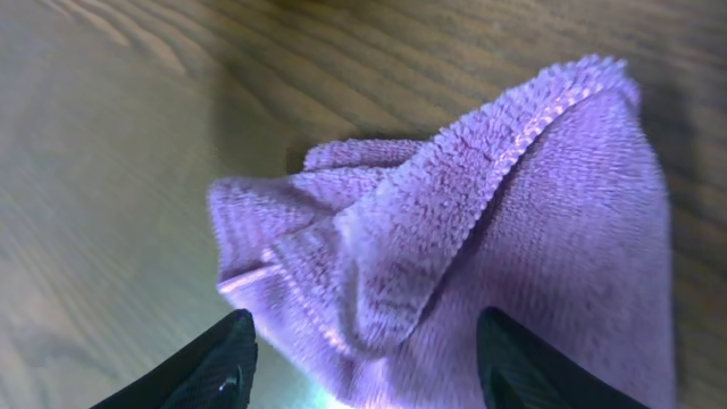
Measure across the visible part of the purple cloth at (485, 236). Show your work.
Physical size ≈ 15.2 cm
Opposite edges: (220, 247), (668, 230)
Size in the image = √((668 - 220)² + (247 - 230)²) = 448 px
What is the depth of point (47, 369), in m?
0.245
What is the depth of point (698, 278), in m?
0.131
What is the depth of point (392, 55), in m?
0.186
